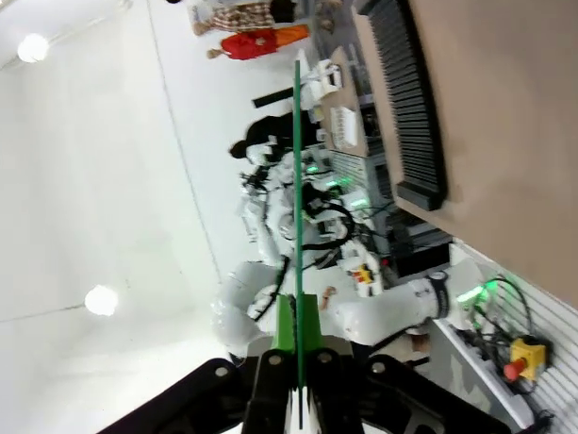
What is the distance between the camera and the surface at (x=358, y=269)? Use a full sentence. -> In this image, the depth of the surface at (x=358, y=269) is roughly 226 cm.
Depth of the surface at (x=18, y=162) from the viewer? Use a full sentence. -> In camera coordinates, the surface at (x=18, y=162) has a depth of 411 cm.
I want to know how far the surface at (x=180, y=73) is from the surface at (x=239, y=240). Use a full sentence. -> The surface at (x=180, y=73) and the surface at (x=239, y=240) are 267 cm apart.
